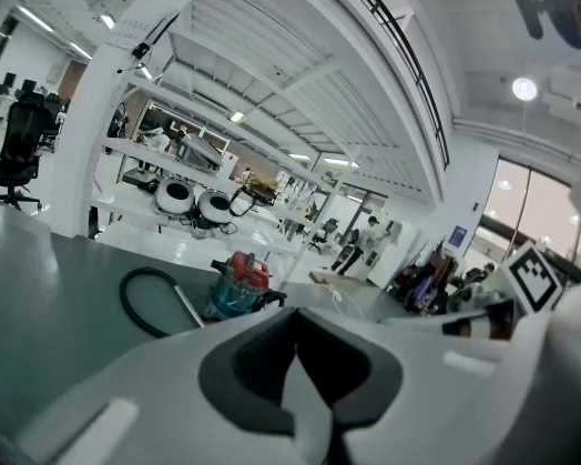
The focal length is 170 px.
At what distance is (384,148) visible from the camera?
2.794m

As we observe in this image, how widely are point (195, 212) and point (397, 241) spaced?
158.69 inches

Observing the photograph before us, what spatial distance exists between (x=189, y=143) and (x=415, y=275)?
4129mm

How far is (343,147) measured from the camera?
1481 millimetres

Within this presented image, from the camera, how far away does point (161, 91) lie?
0.669 m

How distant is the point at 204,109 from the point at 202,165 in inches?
19.49

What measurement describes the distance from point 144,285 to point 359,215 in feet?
15.787

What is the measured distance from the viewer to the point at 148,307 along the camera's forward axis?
2.430 feet

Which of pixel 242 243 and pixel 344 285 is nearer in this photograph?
pixel 242 243

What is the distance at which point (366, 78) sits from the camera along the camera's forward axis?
4.269 ft

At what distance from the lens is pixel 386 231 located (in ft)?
12.514

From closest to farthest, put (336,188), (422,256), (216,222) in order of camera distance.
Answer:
(216,222)
(336,188)
(422,256)

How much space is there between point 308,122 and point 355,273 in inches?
145.74

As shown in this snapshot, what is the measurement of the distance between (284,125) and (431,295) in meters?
4.099

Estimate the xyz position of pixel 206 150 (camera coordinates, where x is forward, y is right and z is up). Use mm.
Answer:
(1186, -680, 662)

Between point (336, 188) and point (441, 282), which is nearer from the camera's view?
point (336, 188)

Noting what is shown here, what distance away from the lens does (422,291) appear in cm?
277.1

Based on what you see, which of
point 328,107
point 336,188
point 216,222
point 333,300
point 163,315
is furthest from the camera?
point 328,107

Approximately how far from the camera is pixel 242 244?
1442 millimetres

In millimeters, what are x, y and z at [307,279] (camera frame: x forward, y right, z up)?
(2803, 293, -799)

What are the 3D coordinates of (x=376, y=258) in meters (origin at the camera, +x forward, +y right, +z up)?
(3.792, 2.082, -0.631)

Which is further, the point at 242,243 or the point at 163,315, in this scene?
the point at 242,243

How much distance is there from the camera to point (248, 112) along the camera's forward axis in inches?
151.86
